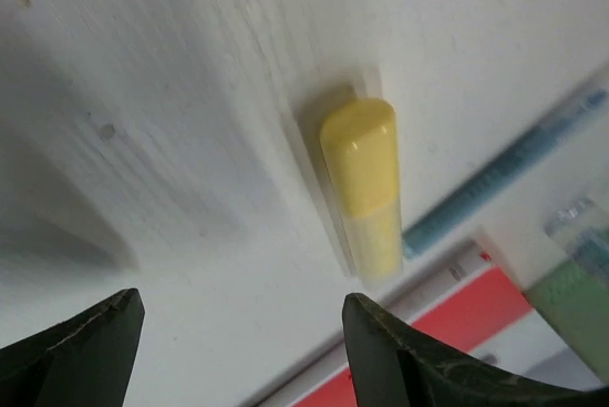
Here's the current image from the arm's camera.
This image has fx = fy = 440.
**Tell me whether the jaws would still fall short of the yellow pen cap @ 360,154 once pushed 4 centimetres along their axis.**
no

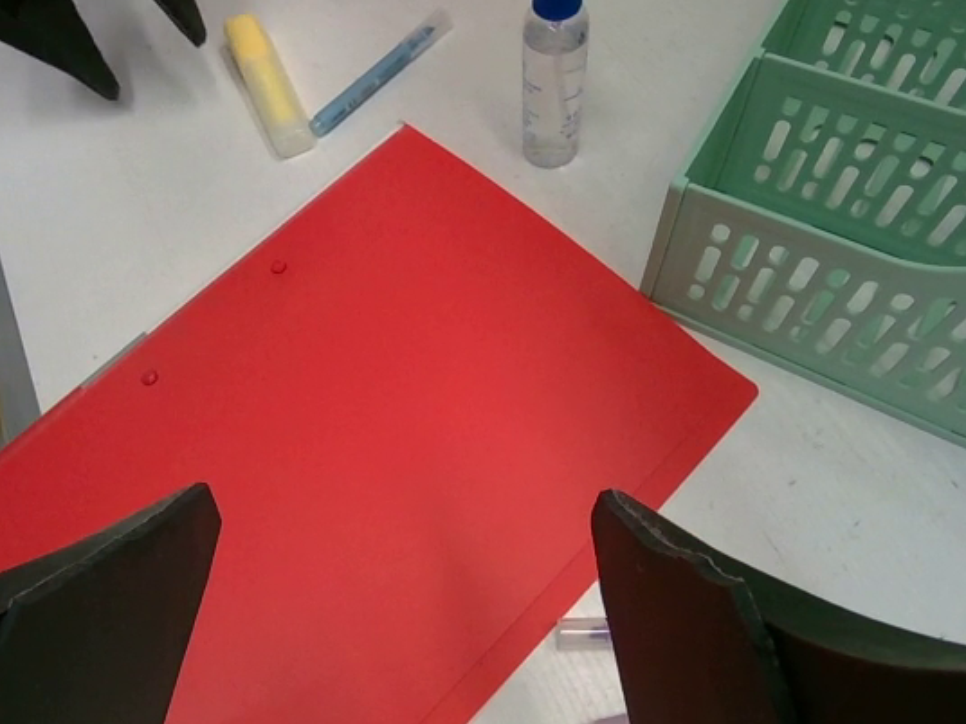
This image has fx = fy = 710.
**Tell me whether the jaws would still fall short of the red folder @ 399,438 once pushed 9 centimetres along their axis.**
yes

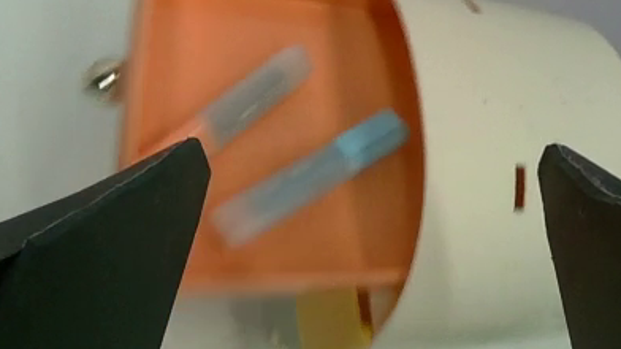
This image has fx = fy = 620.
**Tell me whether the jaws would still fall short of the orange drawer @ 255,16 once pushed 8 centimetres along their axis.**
yes

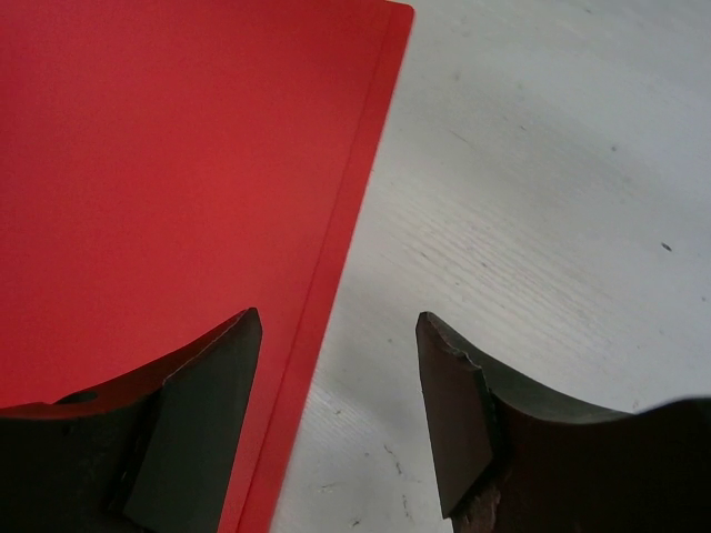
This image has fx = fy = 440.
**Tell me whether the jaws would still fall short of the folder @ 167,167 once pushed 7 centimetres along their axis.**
yes

